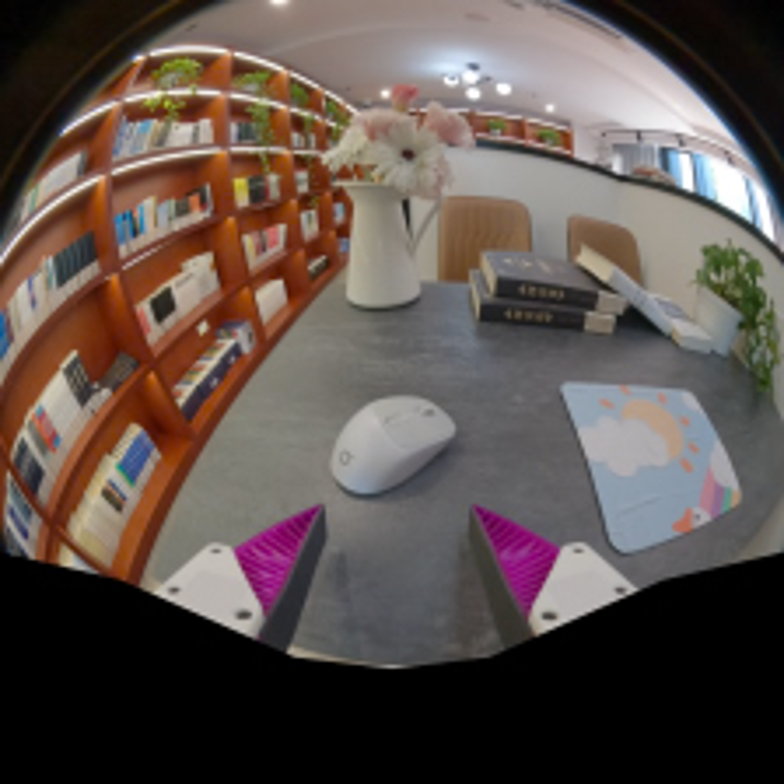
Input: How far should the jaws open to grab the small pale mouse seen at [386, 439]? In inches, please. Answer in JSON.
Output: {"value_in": 3.5}
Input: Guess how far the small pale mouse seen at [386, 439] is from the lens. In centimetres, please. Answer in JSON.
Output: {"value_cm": 22.0}
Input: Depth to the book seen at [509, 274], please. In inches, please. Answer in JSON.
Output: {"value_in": 16.1}
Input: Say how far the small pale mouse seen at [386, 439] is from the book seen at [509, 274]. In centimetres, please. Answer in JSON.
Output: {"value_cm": 33.2}
